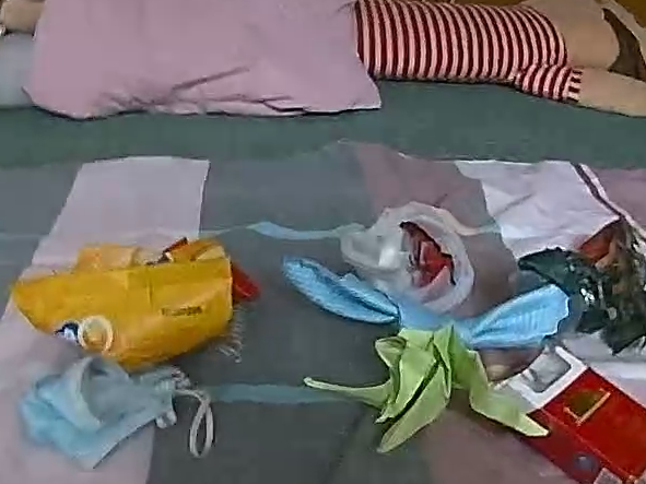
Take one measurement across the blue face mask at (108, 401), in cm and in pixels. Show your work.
Real size ≈ 4.4 cm
Edge pixels: (84, 357), (128, 438)
Apparent size = √((128 - 84)² + (438 - 357)²) = 92 px
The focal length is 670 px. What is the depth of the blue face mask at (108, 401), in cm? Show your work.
Distance = focal length · real size / apparent size = 670 · 4.4 / 92 = 32.0 cm
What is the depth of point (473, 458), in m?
0.331
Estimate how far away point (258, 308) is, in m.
0.444
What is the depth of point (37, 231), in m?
0.531
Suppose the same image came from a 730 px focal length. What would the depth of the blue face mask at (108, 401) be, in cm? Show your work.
Distance = focal length · real size / apparent size = 730 · 4.4 / 92 = 34.9 cm
